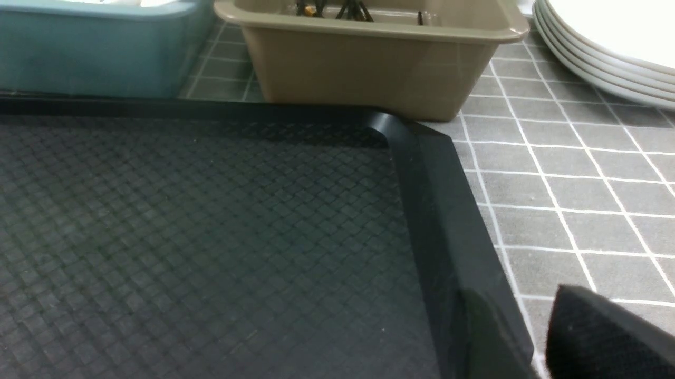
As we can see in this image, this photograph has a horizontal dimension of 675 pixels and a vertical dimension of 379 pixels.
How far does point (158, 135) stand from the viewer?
35.8 cm

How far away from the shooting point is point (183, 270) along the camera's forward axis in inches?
10.47

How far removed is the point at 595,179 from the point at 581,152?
3.4 cm

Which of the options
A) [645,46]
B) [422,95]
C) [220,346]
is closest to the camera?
[220,346]

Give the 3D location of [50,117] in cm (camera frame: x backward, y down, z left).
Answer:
(-37.0, -6.2, 22.8)

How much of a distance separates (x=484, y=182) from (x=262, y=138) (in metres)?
0.17

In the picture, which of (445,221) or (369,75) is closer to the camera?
(445,221)

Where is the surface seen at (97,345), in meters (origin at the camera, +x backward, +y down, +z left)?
(-0.230, 0.071, 0.120)

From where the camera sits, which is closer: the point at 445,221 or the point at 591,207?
the point at 445,221

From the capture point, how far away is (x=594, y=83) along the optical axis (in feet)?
1.43

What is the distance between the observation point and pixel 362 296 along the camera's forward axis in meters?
0.26

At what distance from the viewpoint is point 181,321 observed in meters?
0.24

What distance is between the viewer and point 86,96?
1.309 feet

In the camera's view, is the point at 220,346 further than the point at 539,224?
No

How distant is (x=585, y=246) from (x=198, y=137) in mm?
281

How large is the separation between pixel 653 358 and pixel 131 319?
0.755 feet

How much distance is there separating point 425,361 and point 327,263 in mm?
77

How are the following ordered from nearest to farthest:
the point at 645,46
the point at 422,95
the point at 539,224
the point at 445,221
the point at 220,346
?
1. the point at 220,346
2. the point at 445,221
3. the point at 539,224
4. the point at 422,95
5. the point at 645,46

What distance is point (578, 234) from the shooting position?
1.045ft

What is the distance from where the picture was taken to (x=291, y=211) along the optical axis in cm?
30.6

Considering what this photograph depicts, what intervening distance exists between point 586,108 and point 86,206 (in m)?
0.42

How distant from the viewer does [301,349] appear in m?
0.23

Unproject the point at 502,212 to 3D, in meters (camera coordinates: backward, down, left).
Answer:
(-0.331, 0.010, -0.108)
